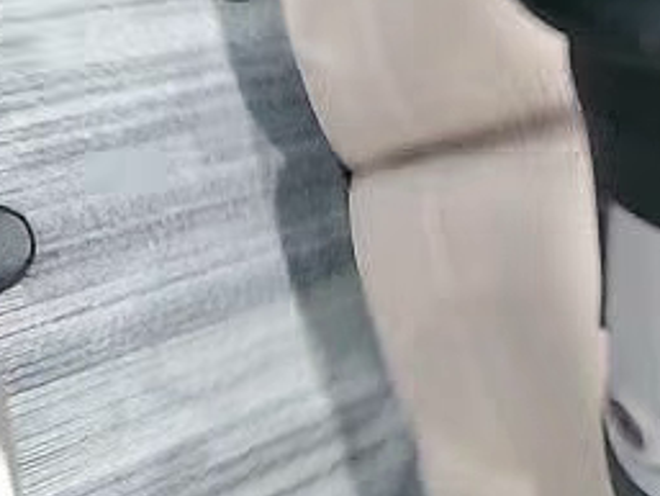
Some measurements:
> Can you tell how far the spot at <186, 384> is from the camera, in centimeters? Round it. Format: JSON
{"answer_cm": 63}
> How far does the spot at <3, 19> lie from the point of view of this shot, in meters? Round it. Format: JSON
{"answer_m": 0.59}
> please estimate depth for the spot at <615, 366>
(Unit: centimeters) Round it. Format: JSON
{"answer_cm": 8}
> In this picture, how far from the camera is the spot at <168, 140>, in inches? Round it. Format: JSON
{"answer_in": 25}
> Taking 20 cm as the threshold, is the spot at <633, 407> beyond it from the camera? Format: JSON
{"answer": false}
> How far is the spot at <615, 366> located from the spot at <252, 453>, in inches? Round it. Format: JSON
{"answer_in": 23}
